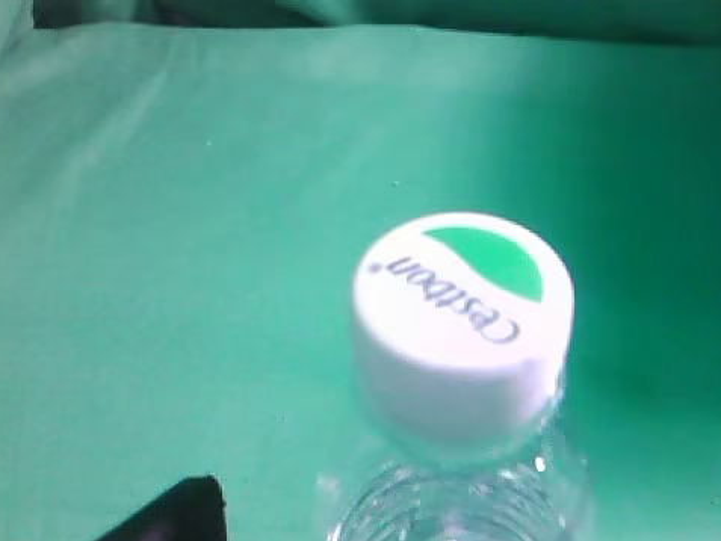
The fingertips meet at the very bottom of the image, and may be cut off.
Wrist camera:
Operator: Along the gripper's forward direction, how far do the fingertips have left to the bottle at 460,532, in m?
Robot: 0.017
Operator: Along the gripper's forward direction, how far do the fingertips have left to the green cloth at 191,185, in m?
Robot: 0.319
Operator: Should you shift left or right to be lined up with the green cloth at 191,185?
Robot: left
